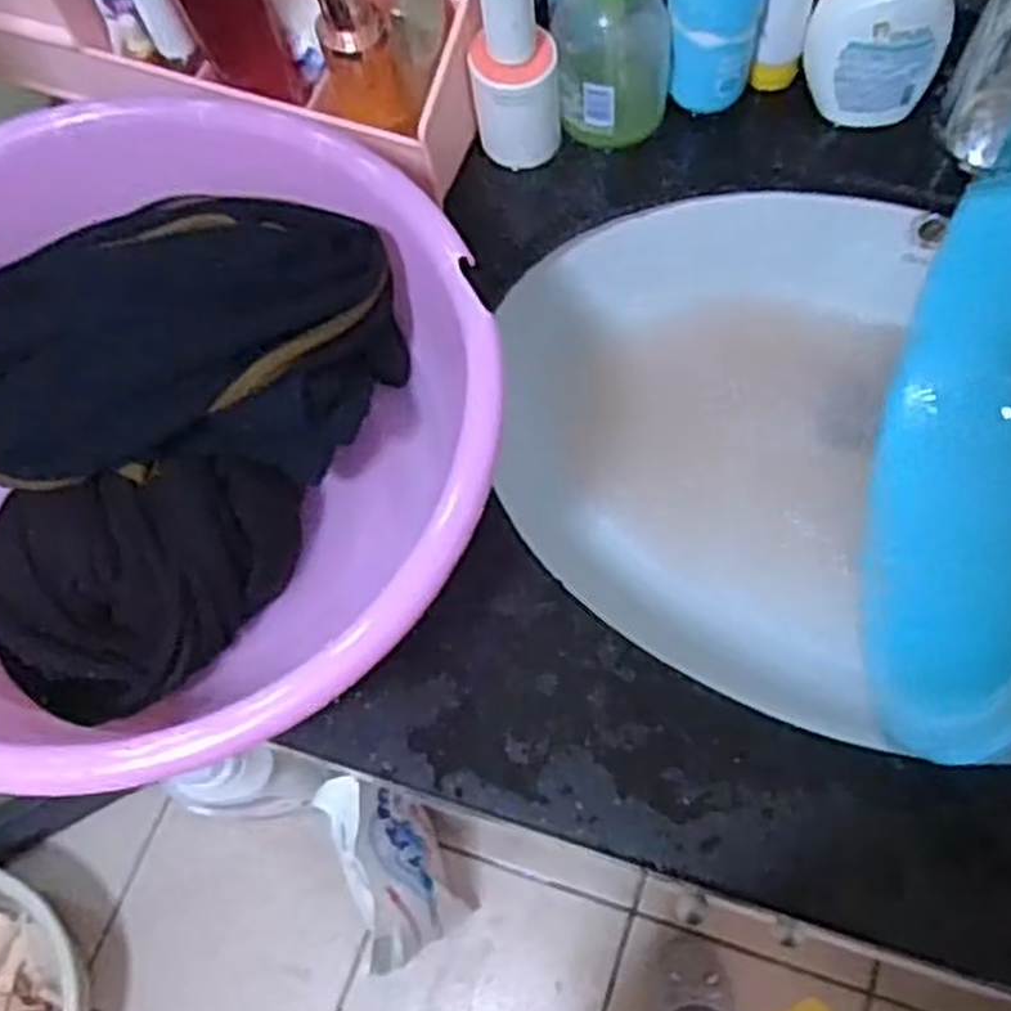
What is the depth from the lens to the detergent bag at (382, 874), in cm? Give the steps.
Opposite edges: (336, 774), (402, 967)
True size across the view ~ 21.9 cm
Size in pixels = sqrt((402 - 336)**2 + (967 - 774)**2) = 204 px
Focal length ~ 990 px
Depth = focal length * true size / size in pixels = 990 * 21.9 / 204 = 106.3 cm
